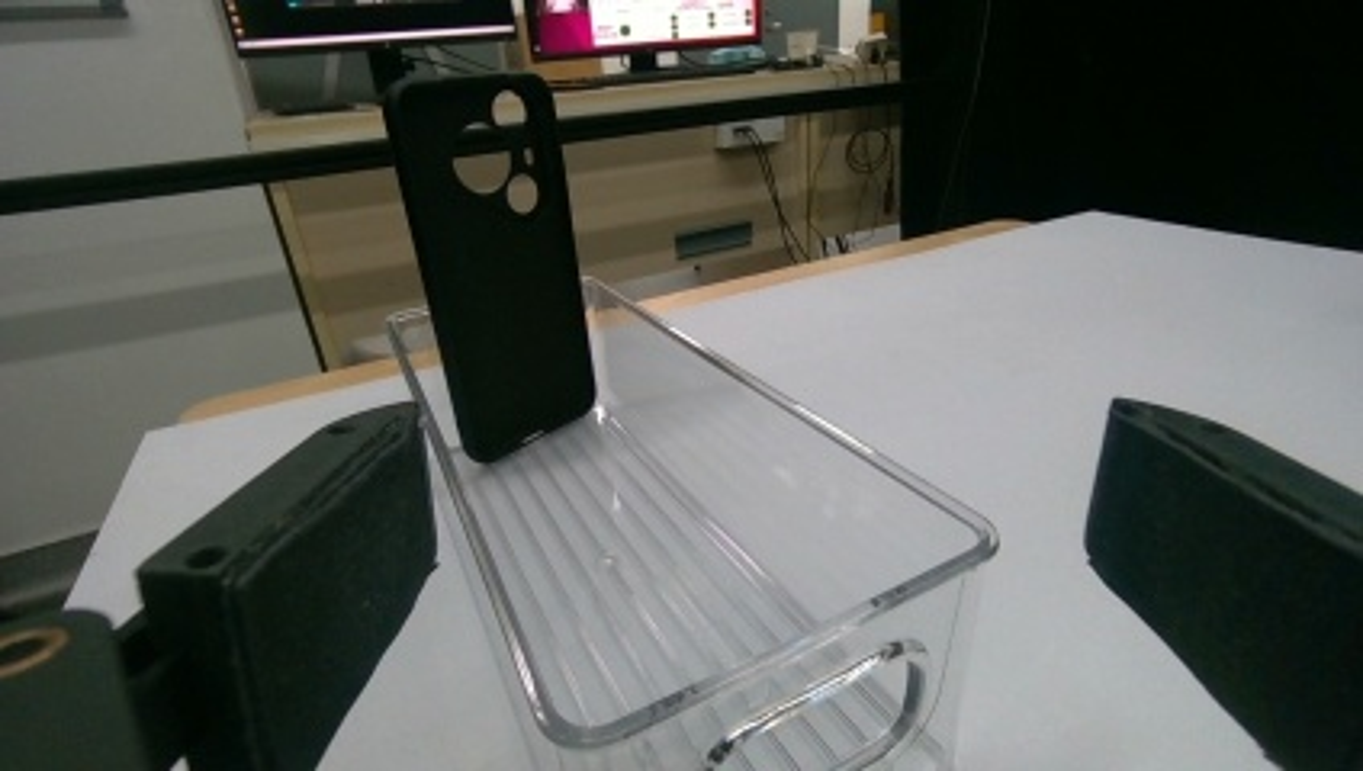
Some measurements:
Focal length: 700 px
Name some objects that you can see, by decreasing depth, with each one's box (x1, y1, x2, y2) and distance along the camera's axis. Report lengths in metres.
1. black phone case: [386, 74, 595, 463], 0.311 m
2. clear plastic bin: [389, 279, 997, 771], 0.254 m

